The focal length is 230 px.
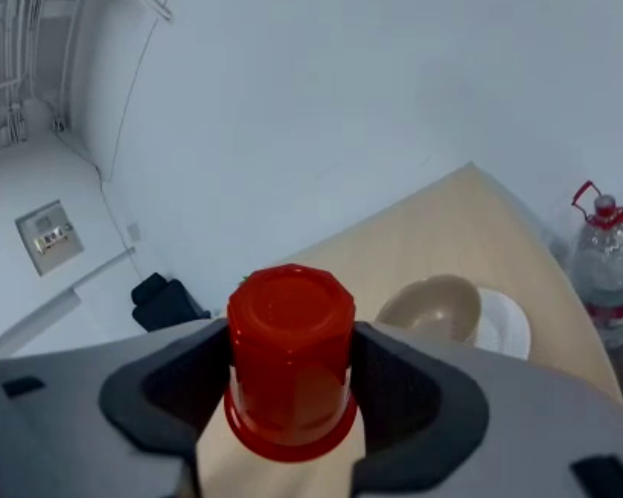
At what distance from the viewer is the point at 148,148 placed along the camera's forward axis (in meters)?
1.161

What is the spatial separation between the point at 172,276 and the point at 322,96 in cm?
198.8

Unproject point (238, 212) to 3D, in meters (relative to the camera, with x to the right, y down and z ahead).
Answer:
(-0.366, -0.179, 1.098)

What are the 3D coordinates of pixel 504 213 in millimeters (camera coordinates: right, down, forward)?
(319, -46, 318)

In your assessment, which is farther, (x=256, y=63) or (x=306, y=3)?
(x=256, y=63)

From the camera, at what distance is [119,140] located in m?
1.271

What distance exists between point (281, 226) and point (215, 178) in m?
0.419

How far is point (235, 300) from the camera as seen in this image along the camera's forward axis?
0.091 metres

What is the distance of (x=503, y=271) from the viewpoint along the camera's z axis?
0.247 metres

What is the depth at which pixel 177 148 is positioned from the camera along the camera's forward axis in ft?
3.451

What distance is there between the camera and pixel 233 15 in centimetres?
56.9

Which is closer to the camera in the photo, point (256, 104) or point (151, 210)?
point (256, 104)

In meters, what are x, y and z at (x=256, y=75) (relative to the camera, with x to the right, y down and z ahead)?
(-0.197, -0.637, 0.683)

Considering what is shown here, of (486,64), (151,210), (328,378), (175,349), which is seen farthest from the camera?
(151,210)

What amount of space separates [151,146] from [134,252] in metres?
1.217

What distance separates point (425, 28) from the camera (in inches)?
16.72

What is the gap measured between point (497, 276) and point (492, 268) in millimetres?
18

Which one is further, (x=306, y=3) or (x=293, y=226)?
(x=293, y=226)

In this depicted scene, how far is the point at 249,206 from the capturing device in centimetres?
104.7

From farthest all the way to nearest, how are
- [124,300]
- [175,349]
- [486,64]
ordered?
1. [124,300]
2. [486,64]
3. [175,349]

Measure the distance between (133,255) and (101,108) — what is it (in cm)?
135.4

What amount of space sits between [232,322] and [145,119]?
1.585 m

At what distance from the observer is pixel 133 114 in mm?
1069
